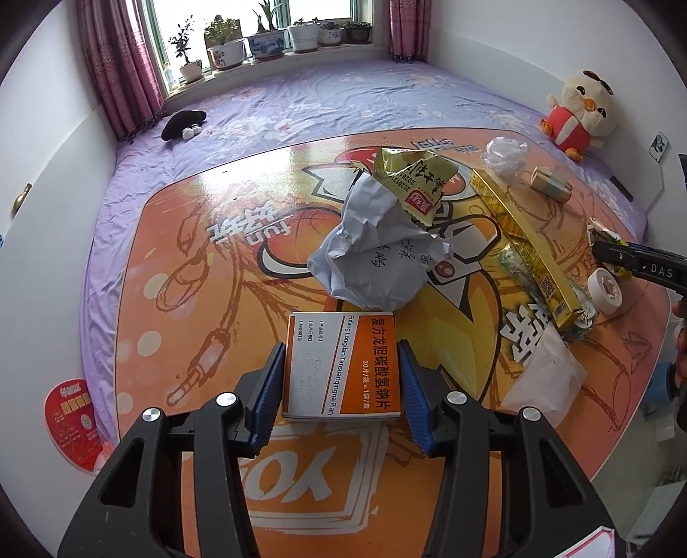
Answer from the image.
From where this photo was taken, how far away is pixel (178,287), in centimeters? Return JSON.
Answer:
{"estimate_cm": 15}
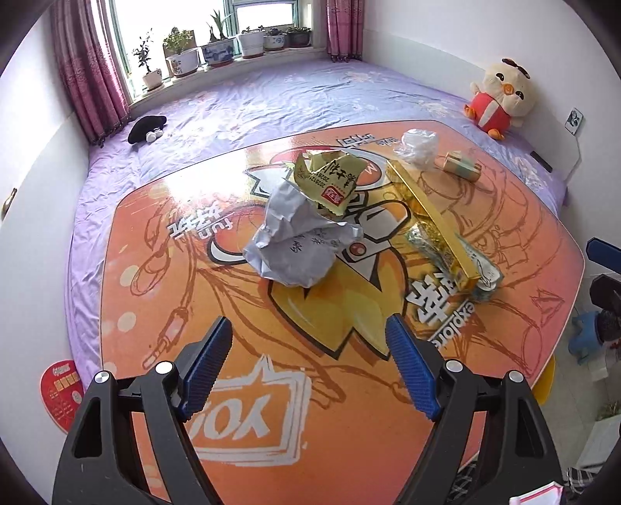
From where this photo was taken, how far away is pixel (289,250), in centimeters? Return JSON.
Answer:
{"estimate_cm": 14}
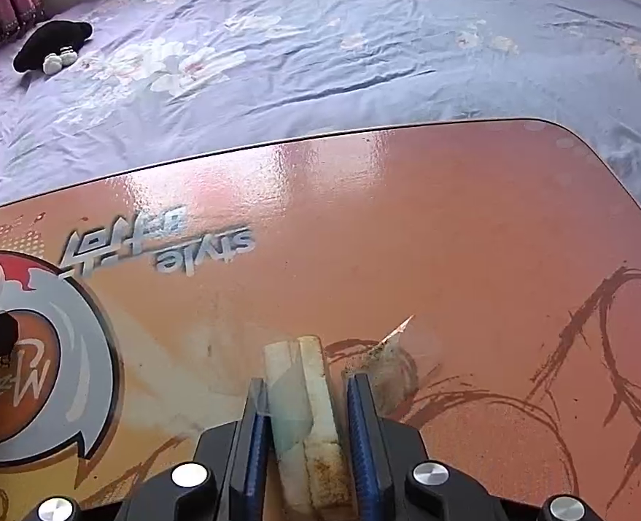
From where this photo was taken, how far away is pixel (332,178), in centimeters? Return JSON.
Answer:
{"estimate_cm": 20}
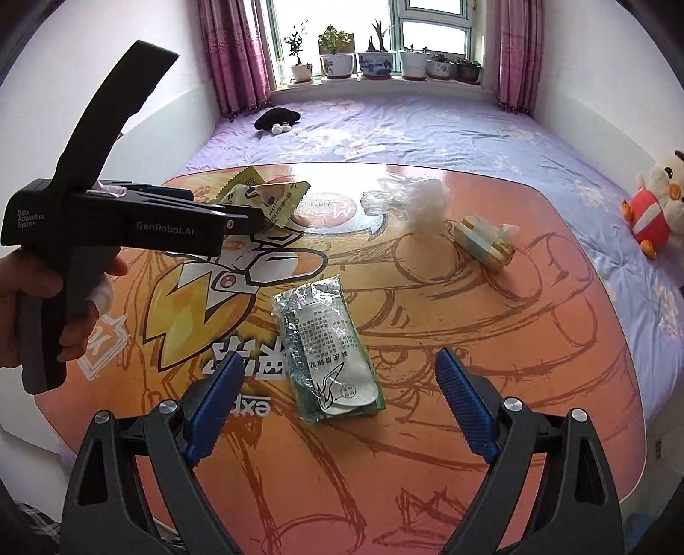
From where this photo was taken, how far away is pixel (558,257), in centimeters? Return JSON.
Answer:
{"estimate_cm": 19}
